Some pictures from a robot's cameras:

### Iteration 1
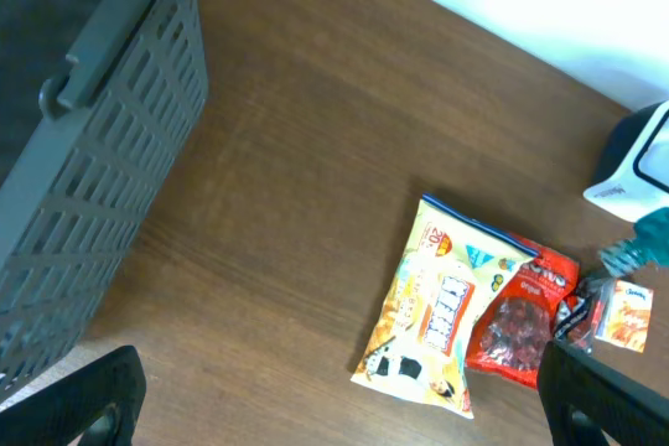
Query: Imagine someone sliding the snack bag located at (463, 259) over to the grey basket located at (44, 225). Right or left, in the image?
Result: left
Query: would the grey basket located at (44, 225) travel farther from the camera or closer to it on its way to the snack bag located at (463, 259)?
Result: farther

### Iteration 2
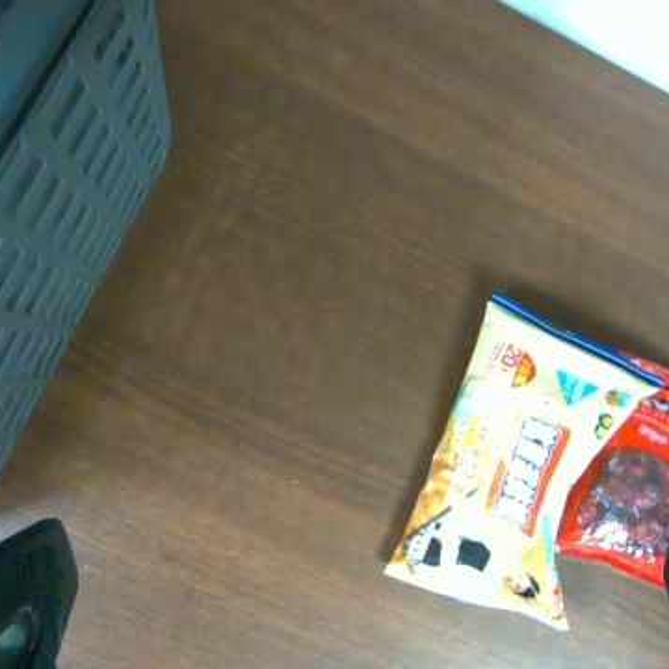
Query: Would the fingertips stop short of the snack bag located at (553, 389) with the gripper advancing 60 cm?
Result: no
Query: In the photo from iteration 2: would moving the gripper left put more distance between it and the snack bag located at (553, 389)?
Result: yes

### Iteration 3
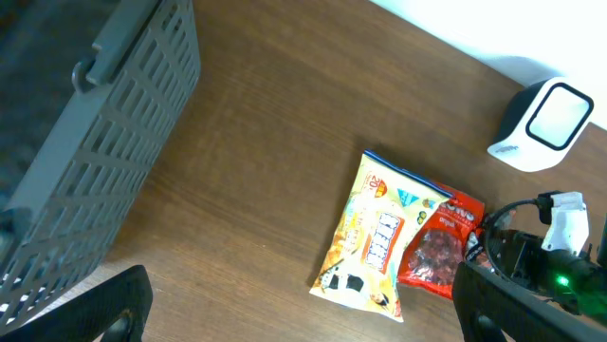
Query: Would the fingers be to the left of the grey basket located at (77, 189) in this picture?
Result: no
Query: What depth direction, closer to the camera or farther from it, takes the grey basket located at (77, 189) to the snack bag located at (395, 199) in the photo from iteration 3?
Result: farther
